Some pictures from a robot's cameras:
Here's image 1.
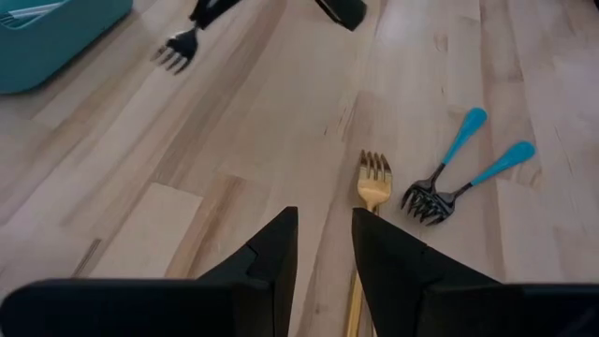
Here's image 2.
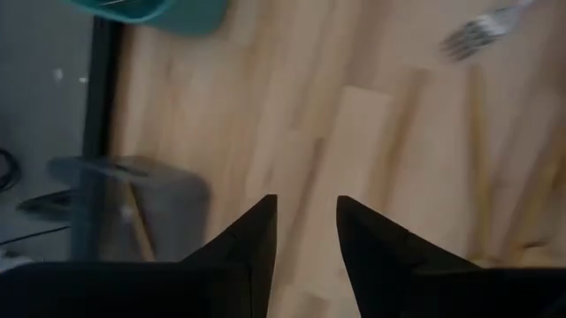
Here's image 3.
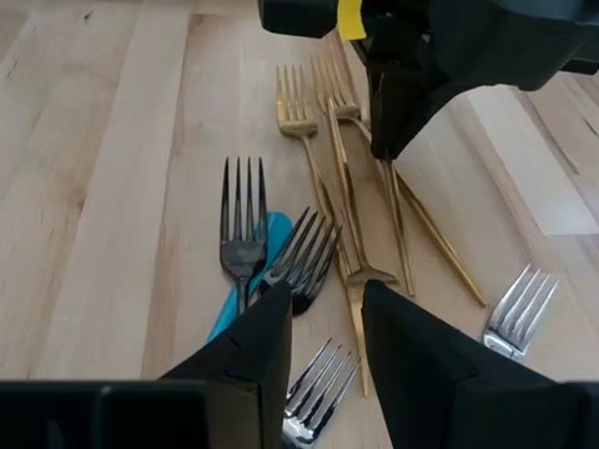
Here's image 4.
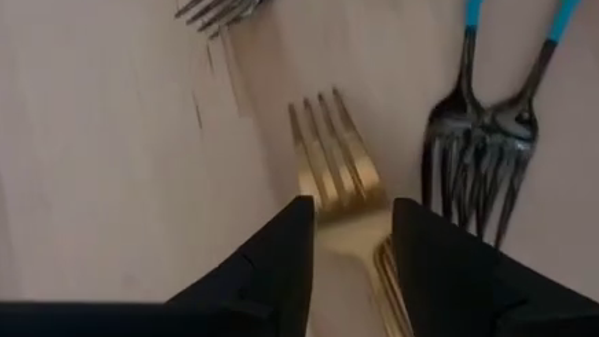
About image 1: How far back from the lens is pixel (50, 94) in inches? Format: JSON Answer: {"value_in": 10.2}
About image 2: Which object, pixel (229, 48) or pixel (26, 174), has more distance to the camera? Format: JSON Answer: {"value": "pixel (26, 174)"}
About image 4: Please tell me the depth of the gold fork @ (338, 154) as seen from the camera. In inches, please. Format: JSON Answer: {"value_in": 6.1}
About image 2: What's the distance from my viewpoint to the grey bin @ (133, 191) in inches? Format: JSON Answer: {"value_in": 13.1}
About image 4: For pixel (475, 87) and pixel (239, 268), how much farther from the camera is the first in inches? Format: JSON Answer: {"value_in": 3.4}
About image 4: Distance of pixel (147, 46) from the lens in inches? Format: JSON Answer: {"value_in": 7.1}
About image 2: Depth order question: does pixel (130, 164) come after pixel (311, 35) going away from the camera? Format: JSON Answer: {"value": true}
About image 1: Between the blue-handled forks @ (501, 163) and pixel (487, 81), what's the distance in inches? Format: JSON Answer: {"value_in": 4.7}
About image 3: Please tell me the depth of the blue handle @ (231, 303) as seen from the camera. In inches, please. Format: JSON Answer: {"value_in": 7.9}
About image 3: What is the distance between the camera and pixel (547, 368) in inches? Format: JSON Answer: {"value_in": 7.8}
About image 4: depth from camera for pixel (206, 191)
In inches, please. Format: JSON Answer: {"value_in": 6.9}
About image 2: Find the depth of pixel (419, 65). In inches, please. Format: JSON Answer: {"value_in": 9.2}
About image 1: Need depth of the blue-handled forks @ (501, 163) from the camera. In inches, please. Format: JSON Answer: {"value_in": 11.0}
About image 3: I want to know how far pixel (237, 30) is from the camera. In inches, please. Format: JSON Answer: {"value_in": 14.3}
